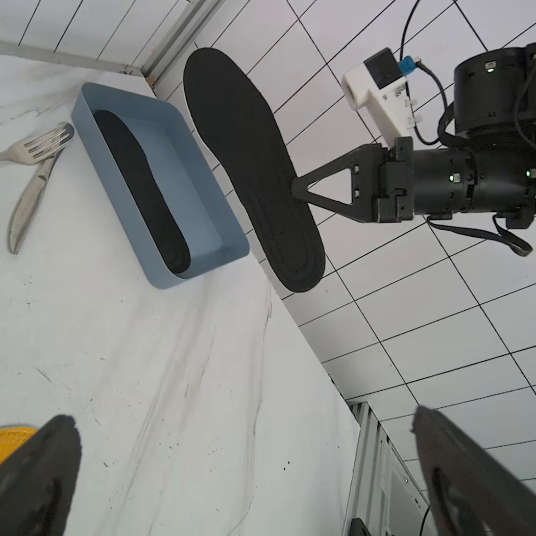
[request] From the camera's view, does putting your hand on the left side of the black insole at (232, 116) and pushing move the black insole at (232, 116) toward the knife at (28, 202)?
(A) no
(B) yes
[reply] A
[request] A tray lid slides in from the camera's right side. Which is hidden first: the black insole at (232, 116) or the metal utensil at (31, 149)?
(A) the black insole
(B) the metal utensil
[reply] A
[request] To centre the knife at (28, 202) in the shot, which way should the camera pan, right or left?
(A) left
(B) right
[reply] A
